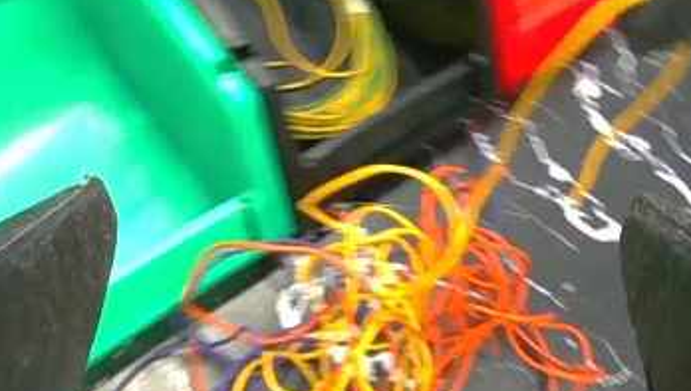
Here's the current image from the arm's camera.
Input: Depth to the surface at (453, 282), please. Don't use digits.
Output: Thirty-eight centimetres.
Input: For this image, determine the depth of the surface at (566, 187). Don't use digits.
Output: Forty-two centimetres.
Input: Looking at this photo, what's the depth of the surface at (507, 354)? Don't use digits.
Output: Thirty-eight centimetres.
